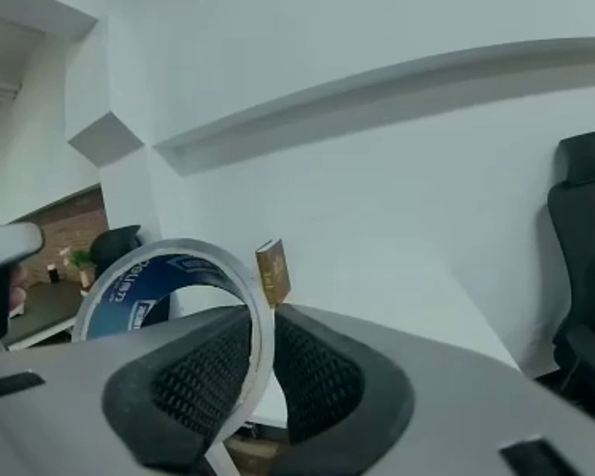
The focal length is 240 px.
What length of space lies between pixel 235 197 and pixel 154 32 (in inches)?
33.68

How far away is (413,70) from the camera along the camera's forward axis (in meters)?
0.635

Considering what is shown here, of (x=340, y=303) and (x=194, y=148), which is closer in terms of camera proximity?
(x=340, y=303)

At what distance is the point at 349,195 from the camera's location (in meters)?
0.869

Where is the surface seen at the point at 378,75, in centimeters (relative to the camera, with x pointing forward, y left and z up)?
(64.1, -27.5, 50.4)

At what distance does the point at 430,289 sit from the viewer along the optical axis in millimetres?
800

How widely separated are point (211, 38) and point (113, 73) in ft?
1.421

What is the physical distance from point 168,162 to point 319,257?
78.2 cm

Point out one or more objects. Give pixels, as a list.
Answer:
- ring (129, 297)

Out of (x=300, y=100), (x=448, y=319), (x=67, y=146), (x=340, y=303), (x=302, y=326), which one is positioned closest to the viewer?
(x=302, y=326)

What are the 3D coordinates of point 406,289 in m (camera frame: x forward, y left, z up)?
(0.842, -0.387, -0.191)

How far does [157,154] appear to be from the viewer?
2.904ft

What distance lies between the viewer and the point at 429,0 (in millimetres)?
472

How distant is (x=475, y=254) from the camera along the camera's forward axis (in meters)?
0.814

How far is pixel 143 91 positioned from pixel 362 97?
3.030ft

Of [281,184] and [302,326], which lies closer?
[302,326]

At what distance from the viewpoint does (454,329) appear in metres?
0.593

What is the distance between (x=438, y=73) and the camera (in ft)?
2.175
